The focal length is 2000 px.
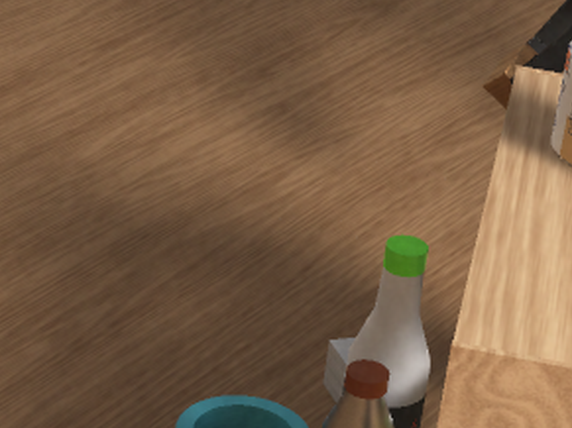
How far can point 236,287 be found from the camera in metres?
1.780

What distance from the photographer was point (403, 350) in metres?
1.414

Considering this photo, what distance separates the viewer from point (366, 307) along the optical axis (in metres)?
1.774

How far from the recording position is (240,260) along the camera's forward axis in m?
1.824

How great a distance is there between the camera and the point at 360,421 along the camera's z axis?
1.377 meters

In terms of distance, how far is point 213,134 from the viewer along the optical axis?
2.045 meters
